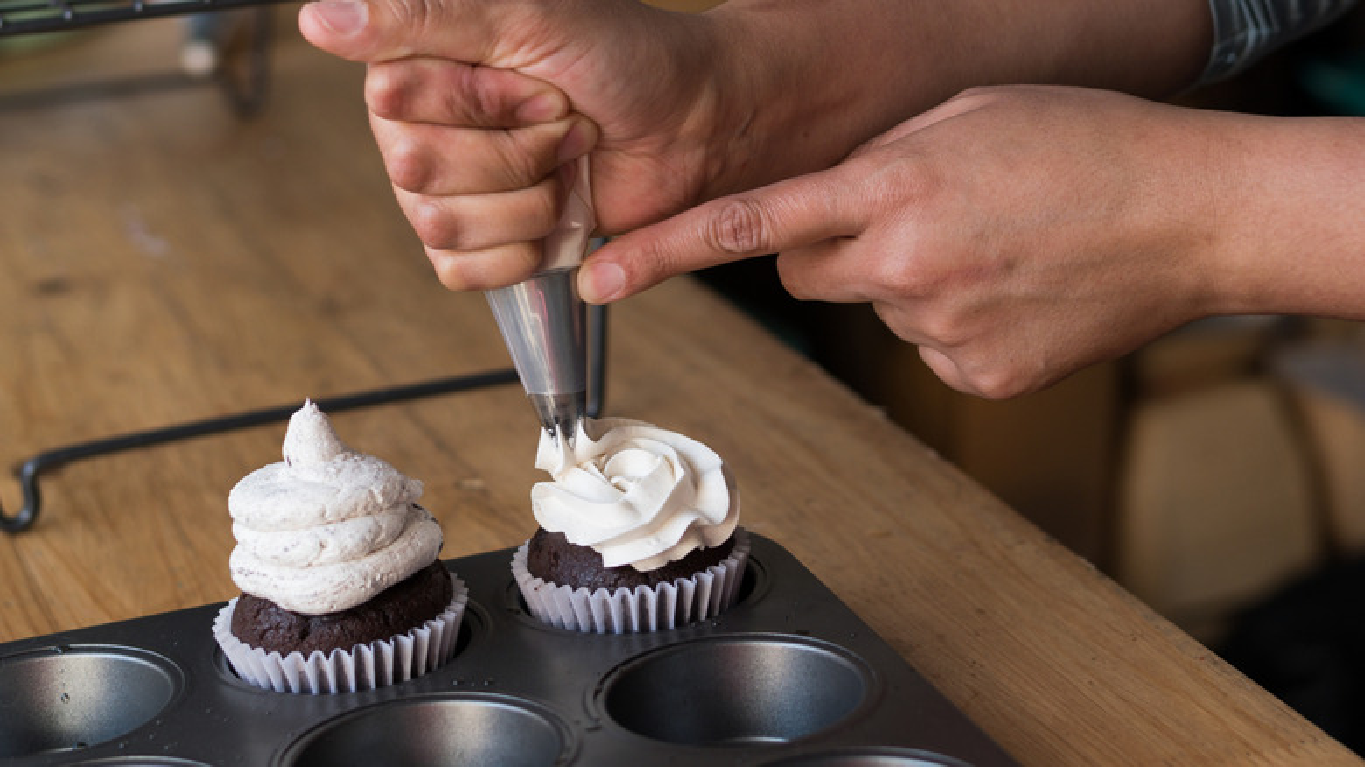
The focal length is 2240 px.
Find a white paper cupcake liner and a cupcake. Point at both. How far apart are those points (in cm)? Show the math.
White paper cupcake liner: pixel (350, 661), depth ~ 58.2 cm
Cupcake: pixel (333, 571), depth ~ 58.7 cm
Difference in the image plane ~ 2.3 cm
Depth difference = 58.7 - 58.2 = 0.5 cm
Total distance = sqrt(difference in the image plane**2 + depth difference**2) = sqrt(2.3**2 + 0.5**2) = 2.4 cm
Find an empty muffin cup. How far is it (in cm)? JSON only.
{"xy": [735, 692], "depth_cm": 59.6}
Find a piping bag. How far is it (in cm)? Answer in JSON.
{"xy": [552, 319], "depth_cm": 63.8}
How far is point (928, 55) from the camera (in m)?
0.72
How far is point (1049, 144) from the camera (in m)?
0.63
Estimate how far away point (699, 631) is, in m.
0.60
